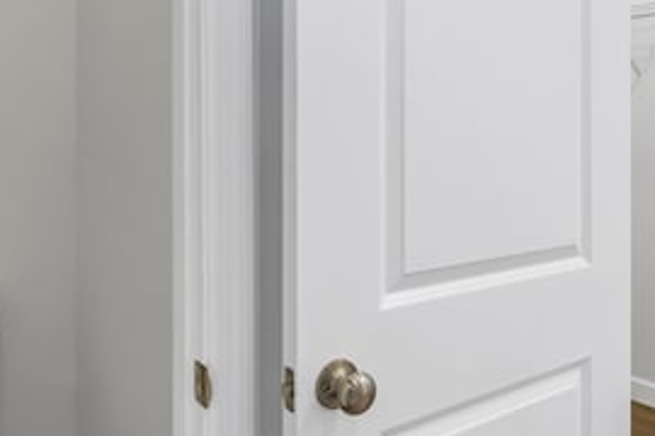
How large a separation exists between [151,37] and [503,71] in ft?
2.92

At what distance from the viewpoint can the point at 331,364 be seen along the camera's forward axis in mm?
960

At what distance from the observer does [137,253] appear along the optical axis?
184 centimetres

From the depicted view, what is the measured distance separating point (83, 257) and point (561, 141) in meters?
1.65

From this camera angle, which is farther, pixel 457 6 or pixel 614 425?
pixel 614 425

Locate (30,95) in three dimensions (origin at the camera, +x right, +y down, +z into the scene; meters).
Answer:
(-0.84, -0.36, 2.41)

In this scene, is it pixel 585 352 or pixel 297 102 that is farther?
pixel 585 352

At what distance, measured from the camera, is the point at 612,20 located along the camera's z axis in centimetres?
125

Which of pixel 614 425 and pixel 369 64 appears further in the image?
pixel 614 425

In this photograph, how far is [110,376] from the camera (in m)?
2.11

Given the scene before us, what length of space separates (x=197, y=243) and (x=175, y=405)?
0.25 metres

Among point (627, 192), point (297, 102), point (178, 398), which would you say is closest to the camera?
point (297, 102)

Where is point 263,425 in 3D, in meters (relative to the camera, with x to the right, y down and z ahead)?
(-0.08, 0.30, 1.10)

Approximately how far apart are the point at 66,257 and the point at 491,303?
1.72 meters

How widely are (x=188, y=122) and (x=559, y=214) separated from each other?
61 centimetres

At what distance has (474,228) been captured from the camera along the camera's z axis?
1.09 metres

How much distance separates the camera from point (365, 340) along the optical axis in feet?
3.25

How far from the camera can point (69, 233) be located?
8.17 ft

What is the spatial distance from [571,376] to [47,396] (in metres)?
1.81

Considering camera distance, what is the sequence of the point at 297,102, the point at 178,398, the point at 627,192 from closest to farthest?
the point at 297,102 < the point at 178,398 < the point at 627,192

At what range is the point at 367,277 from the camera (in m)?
0.99

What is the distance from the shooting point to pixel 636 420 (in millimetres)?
3004

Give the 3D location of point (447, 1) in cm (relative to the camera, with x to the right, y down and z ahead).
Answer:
(18, -32, 105)
